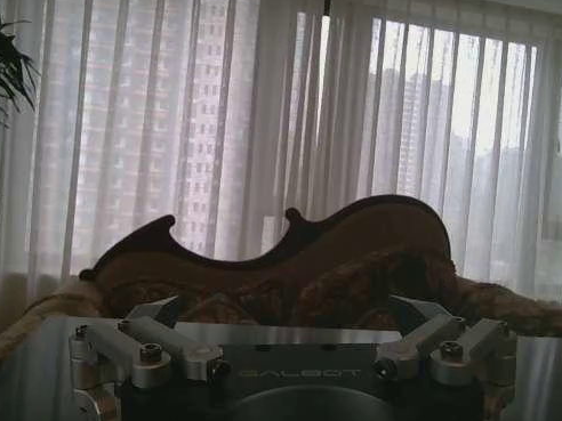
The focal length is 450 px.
straight-line distance the sofa at (x=272, y=265) to the point at (x=130, y=273) (feet) ... 2.0
the sofa at (x=272, y=265) camera distance (feet) ... 6.6
depth to the point at (x=495, y=37) (feet) ... 9.5
